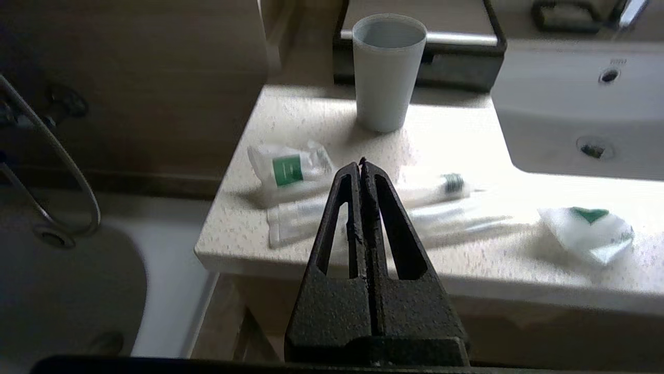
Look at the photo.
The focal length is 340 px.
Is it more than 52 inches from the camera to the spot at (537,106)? No
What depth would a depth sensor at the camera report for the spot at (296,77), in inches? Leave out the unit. 19.7
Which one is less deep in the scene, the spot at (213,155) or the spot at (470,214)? spot at (470,214)
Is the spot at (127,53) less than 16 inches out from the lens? No
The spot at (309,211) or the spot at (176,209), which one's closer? spot at (309,211)
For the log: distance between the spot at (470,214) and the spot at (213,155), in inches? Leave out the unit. 20.4
